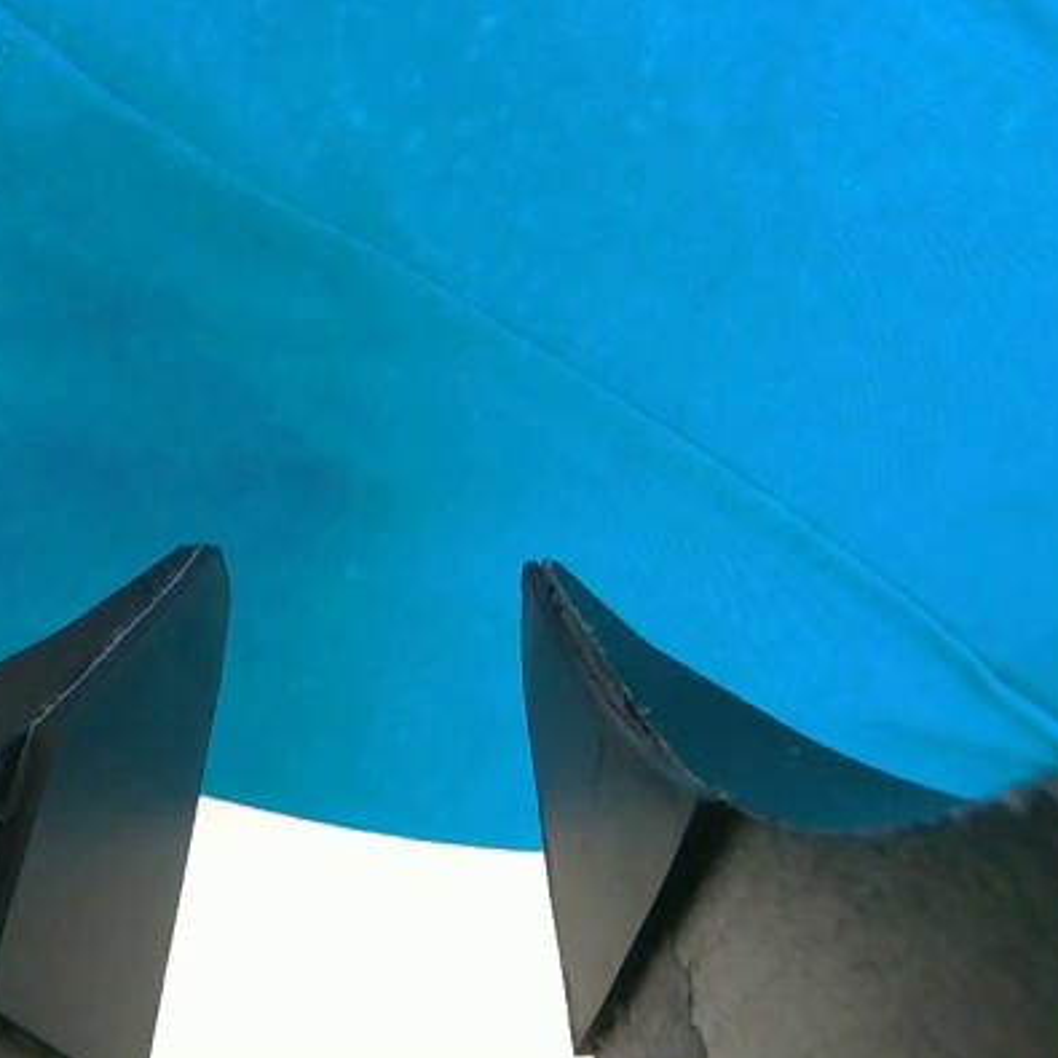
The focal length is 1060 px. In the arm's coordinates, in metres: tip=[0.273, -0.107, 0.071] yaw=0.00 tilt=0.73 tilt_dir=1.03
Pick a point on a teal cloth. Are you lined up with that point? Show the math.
Teal cloth: at (727, 212)
Spot straight below the gripper: (258, 473)
Error right in the picture ~ 0.105 m
Error up in the picture ~ 0.047 m
Picture right, in the arm's axes = (cos(yaw), sin(yaw)) = (cos(0.00), sin(0.00)) = (1.000, 0.000)
Picture up, in the arm's axes = (-sin(yaw), cos(yaw)) = (0.000, 1.000)
Move = error right * picture right + error up * picture up = 0.105 * (1.000, 0.000) + 0.047 * (0.000, 1.000) = (0.105, 0.047) m
New position = tip + move = (0.273, -0.107) + (0.105, 0.047) = (0.378, -0.060) m
Distance to move = sqrt(0.105**2 + 0.047**2) = 0.115 m
Lined up (within 0.02 m)? 0.115 >= 0.02, so no
